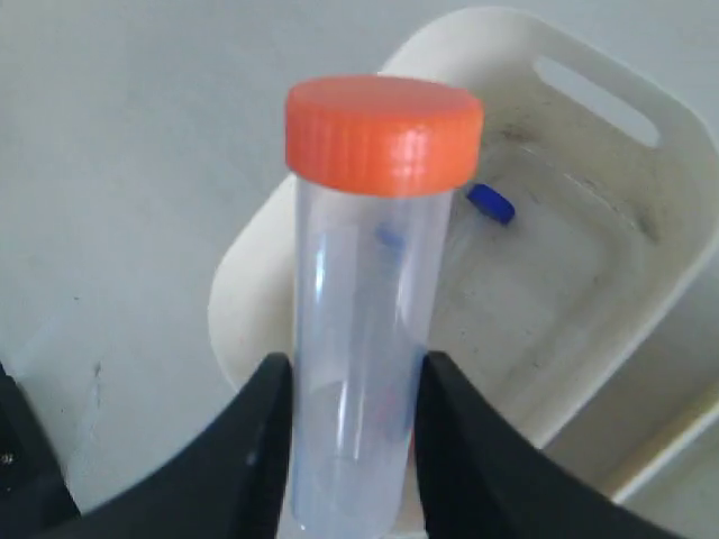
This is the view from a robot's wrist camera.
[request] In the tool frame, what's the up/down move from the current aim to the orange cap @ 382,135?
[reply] 2.3 inches up.
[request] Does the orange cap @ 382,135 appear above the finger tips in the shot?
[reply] Yes.
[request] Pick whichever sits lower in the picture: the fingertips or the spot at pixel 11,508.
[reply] The spot at pixel 11,508.
